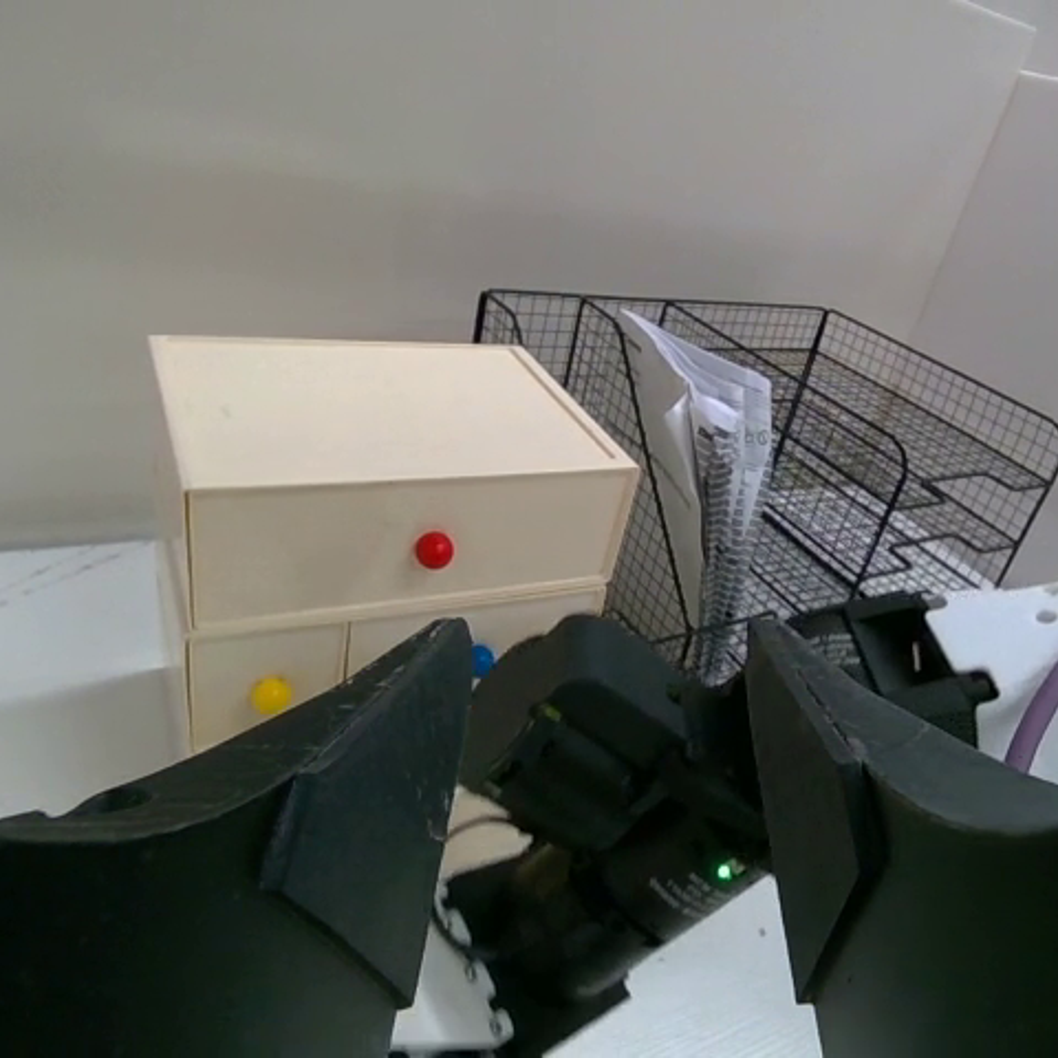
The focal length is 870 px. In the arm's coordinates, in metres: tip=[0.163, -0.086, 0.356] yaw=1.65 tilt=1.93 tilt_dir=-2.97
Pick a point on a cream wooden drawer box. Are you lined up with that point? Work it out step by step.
Cream wooden drawer box: at (318, 457)
Where the gripper would land if it went straight down: (504, 1007)
Error right in the picture ≈ -0.123 m
Error up in the picture ≈ 0.252 m
Picture right, in the arm's axes = (cos(yaw), sin(yaw)) = (cos(1.65), sin(1.65)) = (-0.079, 0.997)
Picture up, in the arm's axes = (-sin(yaw), cos(yaw)) = (-0.997, -0.079)
Move = error right · picture right + error up · picture up = -0.123 · (-0.079, 0.997) + 0.252 · (-0.997, -0.079) = (-0.242, -0.143) m
New position = tip + move = (0.163, -0.086) + (-0.242, -0.143) = (-0.079, -0.229) m
Length of the move = √((-0.242)² + (-0.143)²) = 0.281 m
Lined up (within 0.02 m)? 0.281 ≥ 0.02, so no
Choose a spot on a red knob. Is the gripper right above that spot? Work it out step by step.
Red knob: at (433, 549)
Where the gripper would land if it went straight down: (504, 1007)
Error right in the picture ≈ -0.064 m
Error up in the picture ≈ 0.250 m
Picture right, in the arm's axes = (cos(yaw), sin(yaw)) = (cos(1.65), sin(1.65)) = (-0.079, 0.997)
Picture up, in the arm's axes = (-sin(yaw), cos(yaw)) = (-0.997, -0.079)
Move = error right · picture right + error up · picture up = -0.064 · (-0.079, 0.997) + 0.250 · (-0.997, -0.079) = (-0.244, -0.084) m
New position = tip + move = (0.163, -0.086) + (-0.244, -0.084) = (-0.081, -0.170) m
Length of the move = √((-0.244)² + (-0.084)²) = 0.258 m
Lined up (within 0.02 m)? 0.258 ≥ 0.02, so no
